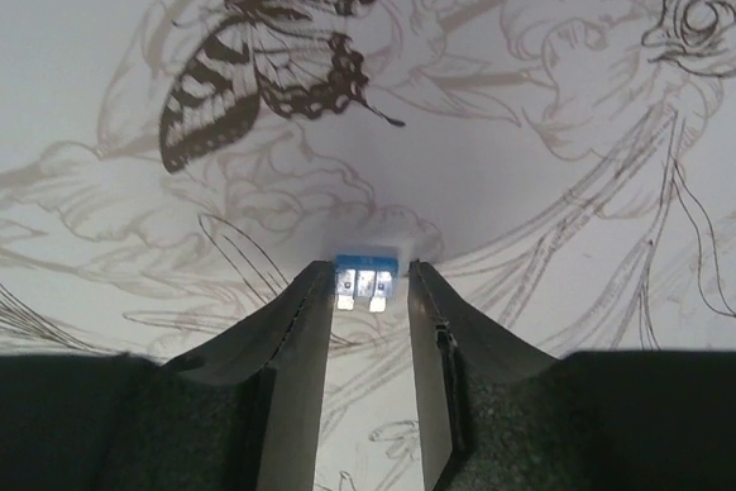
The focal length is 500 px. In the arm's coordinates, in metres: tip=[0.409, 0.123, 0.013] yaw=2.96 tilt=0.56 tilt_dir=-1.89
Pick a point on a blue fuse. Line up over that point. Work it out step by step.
Blue fuse: at (364, 266)
Going straight down, the gripper lands at: (359, 272)
Gap right in the image ≈ 0.002 m
Gap up in the image ≈ 0.002 m
Image right, in the arm's axes = (cos(yaw), sin(yaw)) = (cos(2.96), sin(2.96)) = (-0.984, 0.181)
Image up, in the arm's axes = (-sin(yaw), cos(yaw)) = (-0.181, -0.984)
Move = gap right × image right + gap up × image up = 0.002 × (-0.984, 0.181) + 0.002 × (-0.181, -0.984) = (-0.002, -0.002) m
New position = tip + move = (0.409, 0.123) + (-0.002, -0.002) = (0.407, 0.121) m
Distance to move = √((-0.002)² + (-0.002)²) = 0.003 m
Lined up already (within 0.02 m)? 0.003 < 0.02, so yes
